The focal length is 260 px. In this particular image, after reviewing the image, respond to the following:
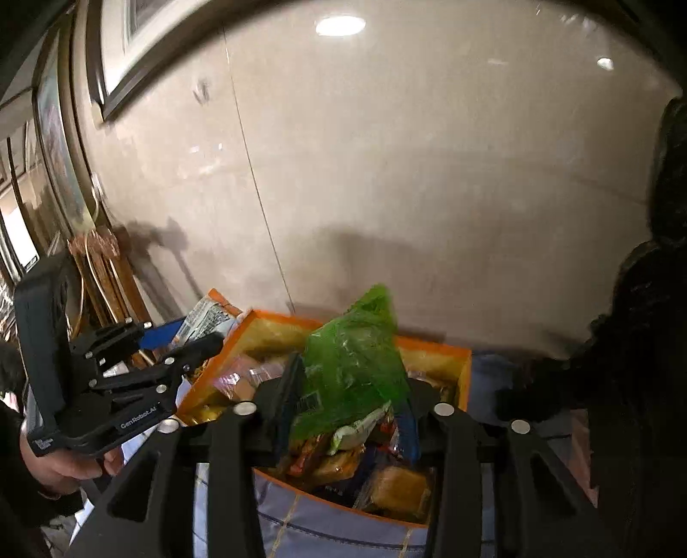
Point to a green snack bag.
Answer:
[352, 361]

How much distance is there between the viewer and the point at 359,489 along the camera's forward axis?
253 millimetres

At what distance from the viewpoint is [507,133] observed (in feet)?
0.609

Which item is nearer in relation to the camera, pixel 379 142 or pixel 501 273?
pixel 379 142

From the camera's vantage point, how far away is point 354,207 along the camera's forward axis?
0.304 m

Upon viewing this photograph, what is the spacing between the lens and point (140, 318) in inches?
17.29

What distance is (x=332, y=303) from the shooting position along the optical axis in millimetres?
426

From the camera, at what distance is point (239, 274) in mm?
465

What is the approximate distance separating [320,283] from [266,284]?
113 mm

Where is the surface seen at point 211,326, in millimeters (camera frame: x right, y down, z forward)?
(-101, 26, 182)

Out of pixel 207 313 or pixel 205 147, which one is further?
pixel 205 147

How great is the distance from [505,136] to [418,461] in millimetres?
272

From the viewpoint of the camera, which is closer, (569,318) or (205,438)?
(205,438)

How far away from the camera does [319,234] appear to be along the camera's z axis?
0.348 m

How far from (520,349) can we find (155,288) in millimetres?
939

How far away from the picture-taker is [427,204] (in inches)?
10.61

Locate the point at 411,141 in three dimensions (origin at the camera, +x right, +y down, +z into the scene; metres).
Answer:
(0.068, -0.152, 0.231)

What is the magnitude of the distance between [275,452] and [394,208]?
0.274 meters
